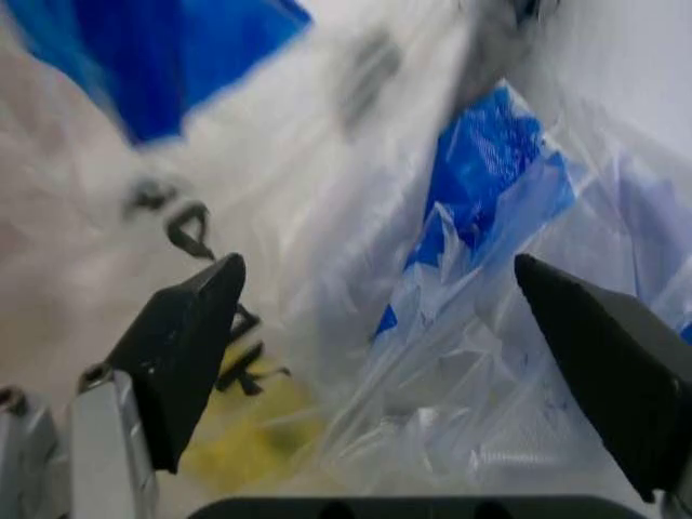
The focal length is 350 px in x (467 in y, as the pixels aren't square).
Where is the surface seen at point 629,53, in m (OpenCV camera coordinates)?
(0.155, -0.084, 0.185)

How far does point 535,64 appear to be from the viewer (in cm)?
20.3

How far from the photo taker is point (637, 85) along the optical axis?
0.18 m

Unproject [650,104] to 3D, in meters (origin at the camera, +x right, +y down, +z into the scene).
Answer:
(0.161, -0.061, 0.179)

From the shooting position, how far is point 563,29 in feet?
0.66

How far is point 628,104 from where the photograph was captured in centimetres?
18.5

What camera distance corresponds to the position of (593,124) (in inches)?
7.52

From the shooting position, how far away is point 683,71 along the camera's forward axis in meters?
0.17

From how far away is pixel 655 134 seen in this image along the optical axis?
17.7cm

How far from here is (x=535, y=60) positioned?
20.3 centimetres

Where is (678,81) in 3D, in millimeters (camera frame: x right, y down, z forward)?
(169, -68, 173)

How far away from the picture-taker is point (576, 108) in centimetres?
19.7
